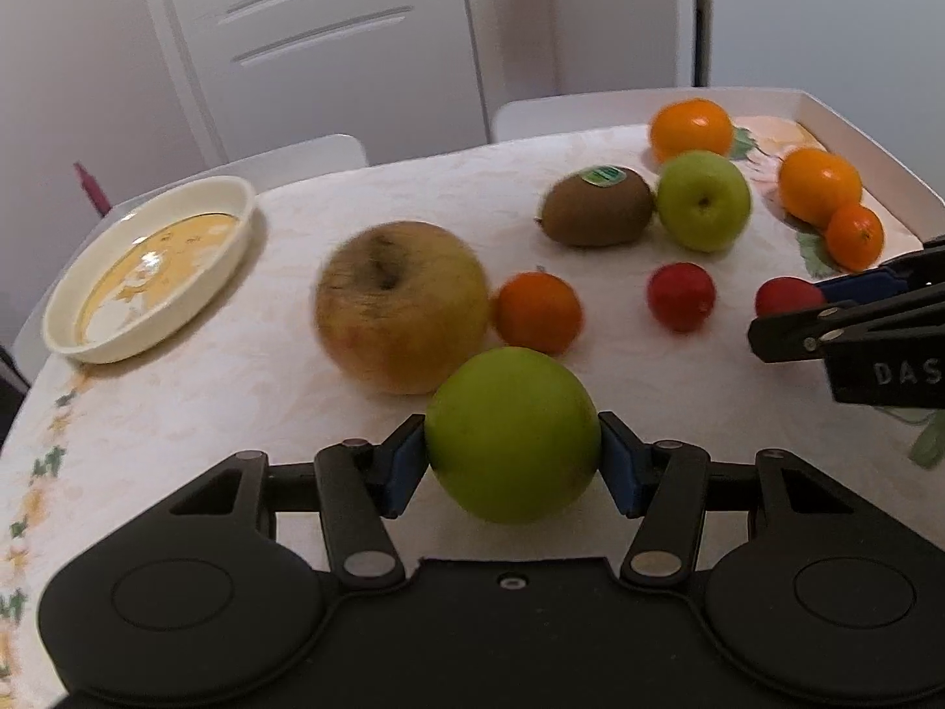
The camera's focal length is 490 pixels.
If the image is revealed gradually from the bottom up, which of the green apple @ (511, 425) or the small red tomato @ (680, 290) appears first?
the green apple
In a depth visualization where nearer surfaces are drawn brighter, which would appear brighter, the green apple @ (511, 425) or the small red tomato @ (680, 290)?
the green apple
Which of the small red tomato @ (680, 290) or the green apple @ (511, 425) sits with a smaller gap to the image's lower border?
the green apple
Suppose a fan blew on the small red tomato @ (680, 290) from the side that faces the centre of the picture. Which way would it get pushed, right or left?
right
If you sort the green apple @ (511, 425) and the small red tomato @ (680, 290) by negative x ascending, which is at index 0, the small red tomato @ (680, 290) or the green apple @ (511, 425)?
the small red tomato
